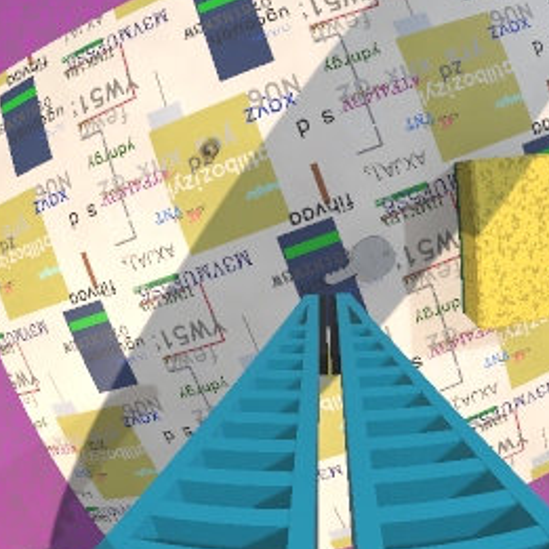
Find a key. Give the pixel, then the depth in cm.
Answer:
(367,261), 25.7 cm

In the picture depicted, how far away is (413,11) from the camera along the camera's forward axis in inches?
8.83

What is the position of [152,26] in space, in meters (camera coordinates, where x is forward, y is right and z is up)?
(0.244, -0.082, 0.153)

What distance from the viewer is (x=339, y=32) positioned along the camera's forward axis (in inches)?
9.16

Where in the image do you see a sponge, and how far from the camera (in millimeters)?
[516, 238], 214 millimeters

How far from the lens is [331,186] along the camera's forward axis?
0.253m

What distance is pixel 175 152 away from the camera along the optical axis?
259mm

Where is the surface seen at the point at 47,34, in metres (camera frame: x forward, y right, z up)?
(0.255, -0.167, 0.159)

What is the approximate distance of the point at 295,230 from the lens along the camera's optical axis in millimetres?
261

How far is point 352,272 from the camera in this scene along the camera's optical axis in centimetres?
25.9

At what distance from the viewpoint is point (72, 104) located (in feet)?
0.854

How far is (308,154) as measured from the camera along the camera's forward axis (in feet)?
0.822
